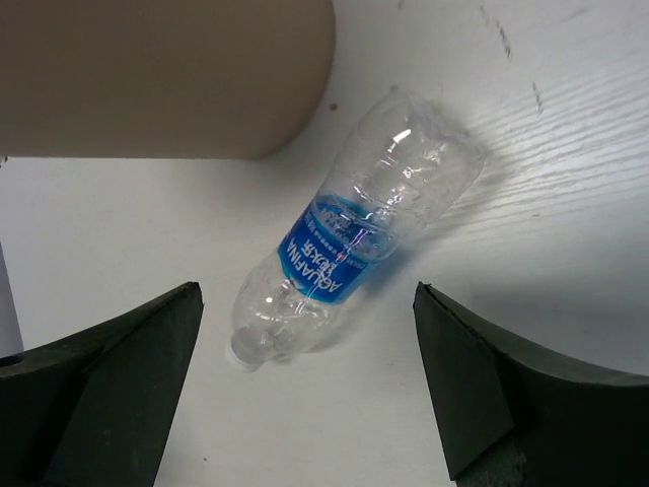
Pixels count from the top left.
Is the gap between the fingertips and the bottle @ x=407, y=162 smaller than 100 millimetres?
Yes.
